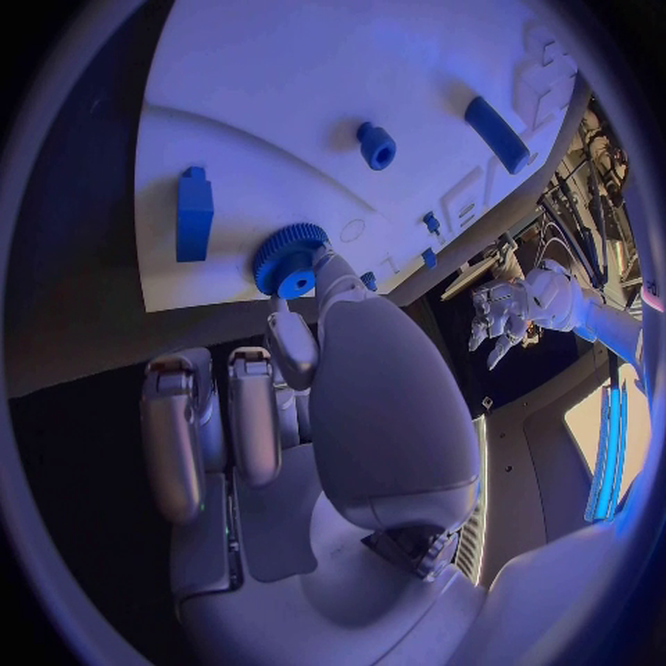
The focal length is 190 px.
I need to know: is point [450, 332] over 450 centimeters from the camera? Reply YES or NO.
NO
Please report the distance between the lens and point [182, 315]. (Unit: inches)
Roughly 5.1 inches
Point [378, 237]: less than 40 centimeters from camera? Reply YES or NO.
YES
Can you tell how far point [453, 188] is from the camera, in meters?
Roughly 0.141 meters
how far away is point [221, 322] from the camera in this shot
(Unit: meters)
Roughly 0.174 meters
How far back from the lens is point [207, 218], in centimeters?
Roughly 5.2 centimeters
